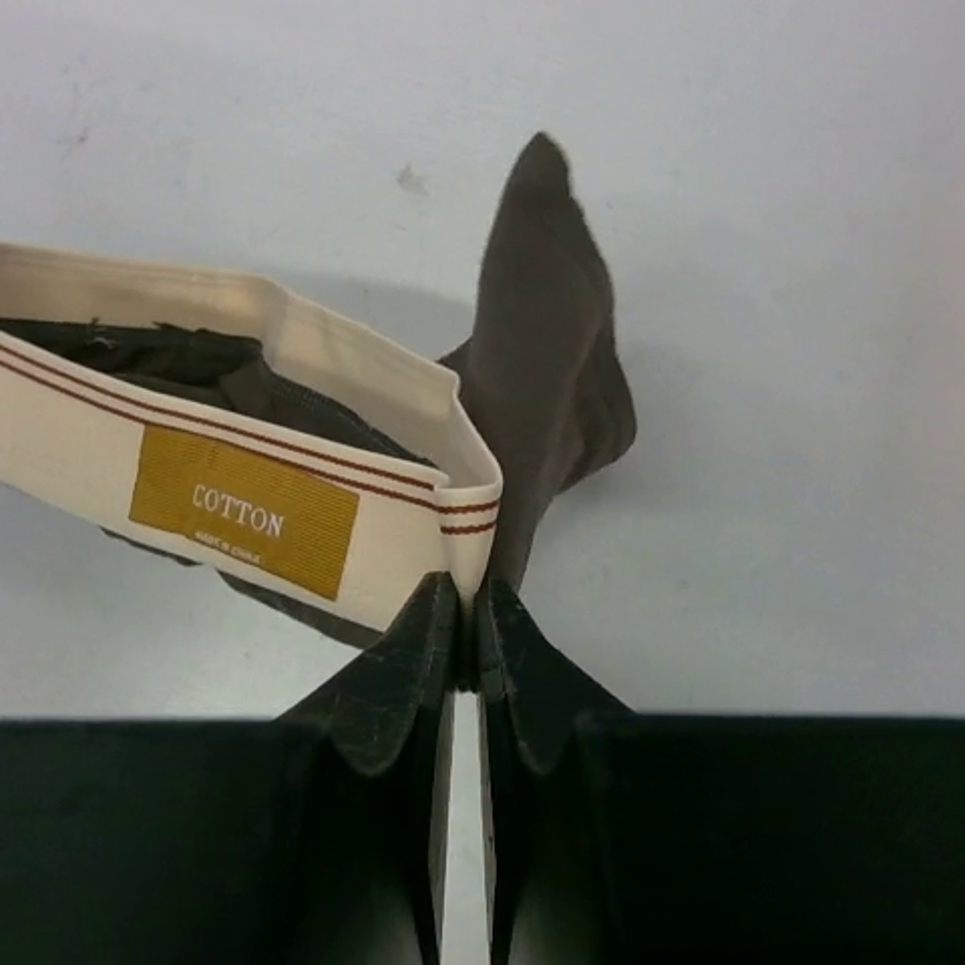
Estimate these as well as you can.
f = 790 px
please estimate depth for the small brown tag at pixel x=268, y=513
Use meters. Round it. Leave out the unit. 0.16
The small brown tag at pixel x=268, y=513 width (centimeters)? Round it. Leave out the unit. 2
